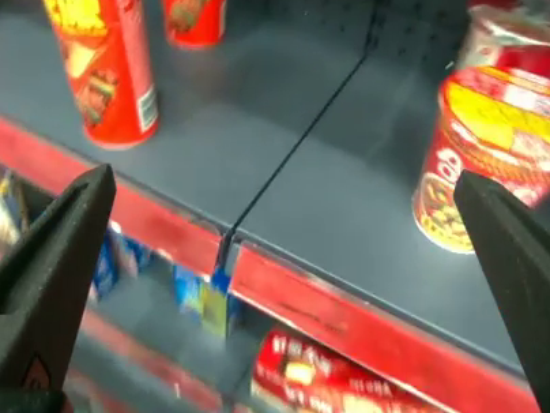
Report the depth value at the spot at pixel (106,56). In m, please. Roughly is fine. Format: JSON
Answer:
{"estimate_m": 0.31}
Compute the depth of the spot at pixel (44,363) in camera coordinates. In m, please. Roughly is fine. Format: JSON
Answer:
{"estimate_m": 0.08}
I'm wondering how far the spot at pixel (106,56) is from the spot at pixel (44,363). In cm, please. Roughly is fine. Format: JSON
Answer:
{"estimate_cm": 28}
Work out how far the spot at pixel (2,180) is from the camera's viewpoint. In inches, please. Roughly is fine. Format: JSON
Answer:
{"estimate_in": 27}
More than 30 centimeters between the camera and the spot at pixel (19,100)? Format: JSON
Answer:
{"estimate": true}
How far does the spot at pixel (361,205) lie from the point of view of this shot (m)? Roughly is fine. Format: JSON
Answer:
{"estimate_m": 0.37}
